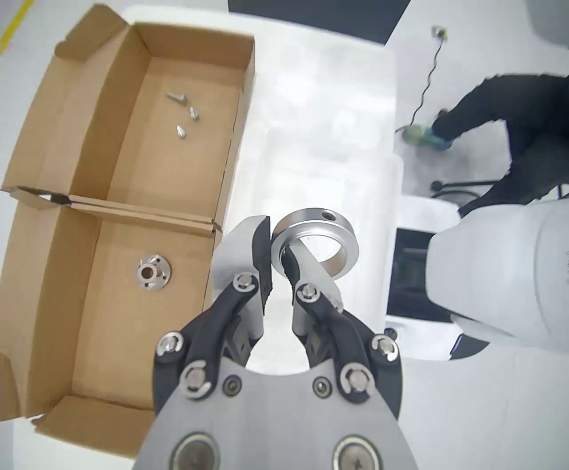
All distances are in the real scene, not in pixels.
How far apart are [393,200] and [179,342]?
1.115 feet

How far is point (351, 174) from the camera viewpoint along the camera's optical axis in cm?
38.8

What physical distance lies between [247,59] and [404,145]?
112.6 cm

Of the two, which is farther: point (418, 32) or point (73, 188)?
point (418, 32)

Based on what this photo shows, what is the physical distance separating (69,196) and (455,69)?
2.09 metres

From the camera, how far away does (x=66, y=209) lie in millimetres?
293

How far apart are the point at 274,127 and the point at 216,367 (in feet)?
1.33

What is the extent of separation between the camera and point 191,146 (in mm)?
374

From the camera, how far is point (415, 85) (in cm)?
124.9

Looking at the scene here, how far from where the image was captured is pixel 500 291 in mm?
271

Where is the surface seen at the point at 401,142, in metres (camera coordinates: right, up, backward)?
(0.695, 0.537, -1.171)

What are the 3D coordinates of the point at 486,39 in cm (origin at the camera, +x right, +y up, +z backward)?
(159.8, 151.7, -138.0)

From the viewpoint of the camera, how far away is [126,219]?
1.021 ft

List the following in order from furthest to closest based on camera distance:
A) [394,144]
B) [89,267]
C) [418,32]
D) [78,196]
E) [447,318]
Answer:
[418,32], [394,144], [447,318], [89,267], [78,196]

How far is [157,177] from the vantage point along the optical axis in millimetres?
363

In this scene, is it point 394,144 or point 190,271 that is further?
point 394,144

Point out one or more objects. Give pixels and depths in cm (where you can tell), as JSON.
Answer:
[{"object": "silver flange", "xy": [153, 272], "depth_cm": 33.6}, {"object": "silver ring collar", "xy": [313, 236]}]

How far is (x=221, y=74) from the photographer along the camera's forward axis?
39.1 cm
